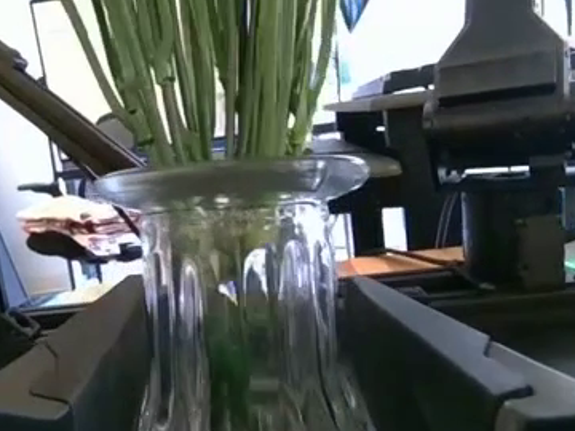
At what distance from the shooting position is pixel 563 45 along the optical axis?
0.298m

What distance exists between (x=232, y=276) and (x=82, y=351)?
0.032 meters

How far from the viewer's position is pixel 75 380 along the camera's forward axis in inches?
2.35

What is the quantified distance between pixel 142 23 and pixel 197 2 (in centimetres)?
1.1

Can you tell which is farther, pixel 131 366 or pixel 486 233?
pixel 486 233

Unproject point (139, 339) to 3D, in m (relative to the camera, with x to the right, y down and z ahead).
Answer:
(-0.025, 0.021, 0.084)

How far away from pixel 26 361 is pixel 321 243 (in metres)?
0.057

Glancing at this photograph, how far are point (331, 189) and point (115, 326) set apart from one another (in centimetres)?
4.6

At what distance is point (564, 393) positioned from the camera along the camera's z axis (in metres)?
0.067

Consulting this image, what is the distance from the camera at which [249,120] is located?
10.3 cm

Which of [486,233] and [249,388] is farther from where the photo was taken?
[486,233]

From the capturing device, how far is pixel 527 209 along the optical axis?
33.6 centimetres

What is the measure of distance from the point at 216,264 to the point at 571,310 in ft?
0.944

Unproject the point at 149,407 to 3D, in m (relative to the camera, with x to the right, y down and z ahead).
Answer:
(-0.025, 0.035, 0.092)

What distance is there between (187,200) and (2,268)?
30.6 cm

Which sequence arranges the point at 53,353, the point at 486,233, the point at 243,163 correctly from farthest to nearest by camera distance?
the point at 486,233 → the point at 243,163 → the point at 53,353

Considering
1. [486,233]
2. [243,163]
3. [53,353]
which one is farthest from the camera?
[486,233]

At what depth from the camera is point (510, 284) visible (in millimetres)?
344

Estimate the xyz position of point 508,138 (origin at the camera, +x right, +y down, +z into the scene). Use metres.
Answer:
(0.123, -0.044, 0.312)

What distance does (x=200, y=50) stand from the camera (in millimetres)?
99

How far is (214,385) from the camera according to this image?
9.0 cm

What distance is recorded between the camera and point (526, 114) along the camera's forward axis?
0.993ft
